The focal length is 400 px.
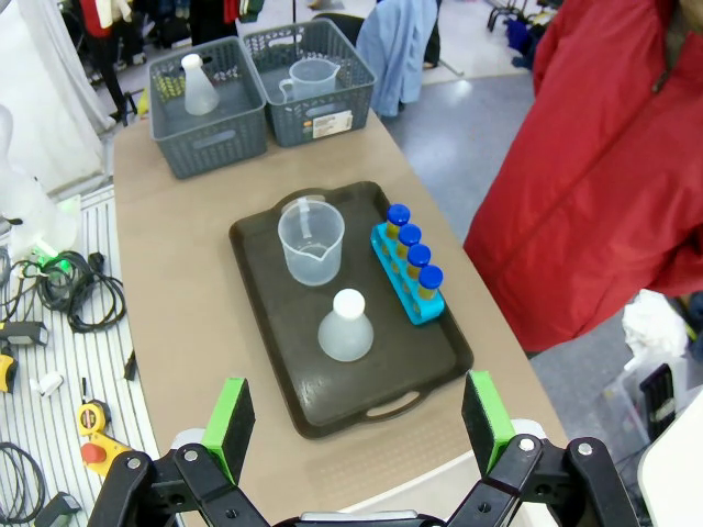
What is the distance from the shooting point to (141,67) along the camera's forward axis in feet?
7.588

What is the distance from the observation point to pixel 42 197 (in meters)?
0.675

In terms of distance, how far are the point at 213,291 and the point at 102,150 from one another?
1853 mm

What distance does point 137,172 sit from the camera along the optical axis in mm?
758

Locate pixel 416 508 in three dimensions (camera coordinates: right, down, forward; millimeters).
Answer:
(93, 344, 501)

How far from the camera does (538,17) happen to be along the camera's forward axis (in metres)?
2.666

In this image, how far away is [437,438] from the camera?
21.56 inches

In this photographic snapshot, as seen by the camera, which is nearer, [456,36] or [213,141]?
[213,141]

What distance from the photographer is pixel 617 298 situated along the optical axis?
0.544 m

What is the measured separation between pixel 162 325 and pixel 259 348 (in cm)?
17.6

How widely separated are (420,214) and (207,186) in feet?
1.377

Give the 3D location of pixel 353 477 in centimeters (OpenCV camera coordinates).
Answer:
(0.1, 29.4, 51.8)

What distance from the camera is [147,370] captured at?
57.5cm

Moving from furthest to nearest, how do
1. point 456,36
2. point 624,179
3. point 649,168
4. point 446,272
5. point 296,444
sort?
point 456,36 > point 446,272 > point 296,444 > point 624,179 > point 649,168

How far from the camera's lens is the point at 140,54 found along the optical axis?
7.581 feet

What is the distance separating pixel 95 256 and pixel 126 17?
129.5 cm

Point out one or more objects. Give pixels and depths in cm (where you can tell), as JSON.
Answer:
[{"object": "clear measuring beaker", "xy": [311, 242]}, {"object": "translucent white conical flask", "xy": [347, 326], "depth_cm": 51.9}, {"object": "dark tray", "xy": [294, 357], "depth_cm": 59.4}]

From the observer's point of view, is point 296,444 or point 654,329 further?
point 654,329
